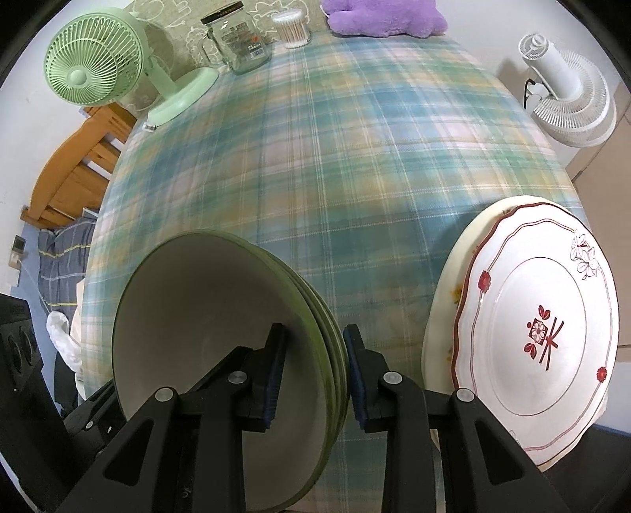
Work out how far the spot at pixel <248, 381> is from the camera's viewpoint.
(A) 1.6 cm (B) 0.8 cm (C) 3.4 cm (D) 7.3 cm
D
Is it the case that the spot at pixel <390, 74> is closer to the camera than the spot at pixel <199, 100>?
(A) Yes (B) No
A
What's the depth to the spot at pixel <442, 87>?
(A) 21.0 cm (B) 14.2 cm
A
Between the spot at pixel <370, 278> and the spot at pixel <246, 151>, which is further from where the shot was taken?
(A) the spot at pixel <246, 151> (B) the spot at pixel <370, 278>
A
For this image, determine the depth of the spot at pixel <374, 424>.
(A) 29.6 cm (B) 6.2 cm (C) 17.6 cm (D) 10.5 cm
B
